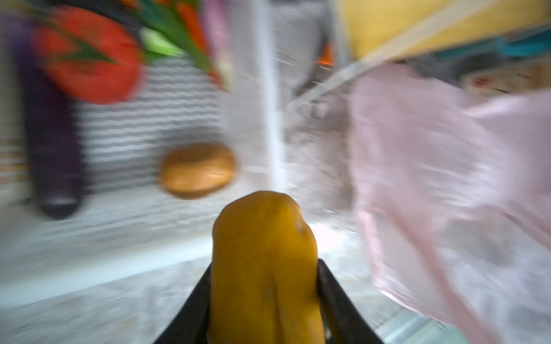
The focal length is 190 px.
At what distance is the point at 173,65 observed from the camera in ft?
0.780

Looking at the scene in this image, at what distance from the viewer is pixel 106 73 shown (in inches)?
7.00

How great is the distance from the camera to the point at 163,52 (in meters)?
0.227

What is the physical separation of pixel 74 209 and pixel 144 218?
67 millimetres

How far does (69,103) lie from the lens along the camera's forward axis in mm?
184

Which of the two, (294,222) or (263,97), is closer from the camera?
(294,222)

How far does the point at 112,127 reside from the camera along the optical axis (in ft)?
0.723

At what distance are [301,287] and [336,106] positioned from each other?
297 millimetres

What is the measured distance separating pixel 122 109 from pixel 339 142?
30.7 cm

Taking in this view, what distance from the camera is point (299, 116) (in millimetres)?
301

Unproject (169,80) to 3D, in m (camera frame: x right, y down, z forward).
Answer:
(-0.125, -0.094, 0.237)

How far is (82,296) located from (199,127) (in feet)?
0.748

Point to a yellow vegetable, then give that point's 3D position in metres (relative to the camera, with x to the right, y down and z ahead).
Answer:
(262,232), at (-0.004, 0.027, 0.079)

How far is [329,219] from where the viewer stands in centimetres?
32.6

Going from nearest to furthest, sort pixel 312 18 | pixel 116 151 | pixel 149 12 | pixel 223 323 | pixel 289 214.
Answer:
pixel 223 323 < pixel 289 214 < pixel 149 12 < pixel 116 151 < pixel 312 18

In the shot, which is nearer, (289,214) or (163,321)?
(289,214)

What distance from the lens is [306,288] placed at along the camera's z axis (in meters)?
0.075

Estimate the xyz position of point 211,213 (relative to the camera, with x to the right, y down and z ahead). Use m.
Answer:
(-0.082, 0.066, 0.266)
